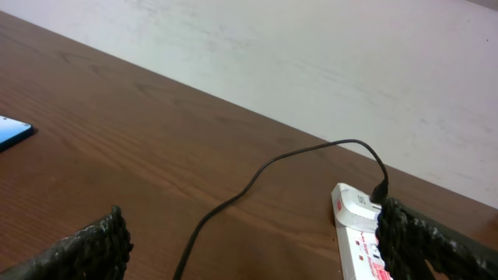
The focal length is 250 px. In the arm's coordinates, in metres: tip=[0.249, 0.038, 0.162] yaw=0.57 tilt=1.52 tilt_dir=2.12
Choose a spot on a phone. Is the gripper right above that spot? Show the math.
Phone: at (16, 131)
Going straight down, the gripper lands: below the picture
Error right in the picture ≈ -0.259 m
Error up in the picture ≈ 0.213 m
Picture right, in the arm's axes = (cos(yaw), sin(yaw)) = (cos(0.57), sin(0.57)) = (0.842, 0.540)
Picture up, in the arm's axes = (-sin(yaw), cos(yaw)) = (-0.540, 0.842)
Move = error right × picture right + error up × picture up = -0.259 × (0.842, 0.540) + 0.213 × (-0.540, 0.842) = (-0.333, 0.039) m
New position = tip + move = (0.249, 0.038) + (-0.333, 0.039) = (-0.084, 0.077) m
Length of the move = √((-0.333)² + 0.039²) = 0.335 m
Lined up (within 0.02 m)? 0.335 ≥ 0.02, so no
